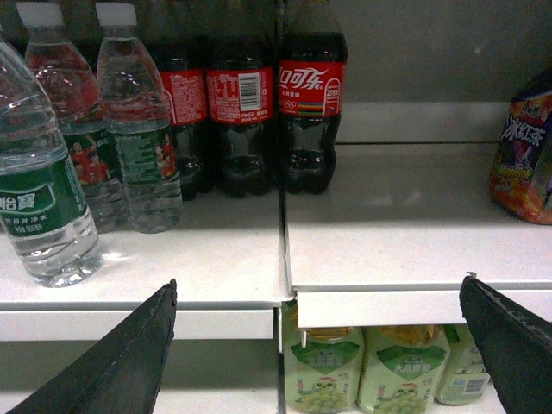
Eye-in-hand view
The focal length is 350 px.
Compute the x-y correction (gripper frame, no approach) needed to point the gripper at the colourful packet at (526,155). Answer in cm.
right 24.9 cm, down 6.3 cm
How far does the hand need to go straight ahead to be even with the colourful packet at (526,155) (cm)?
27.9 cm
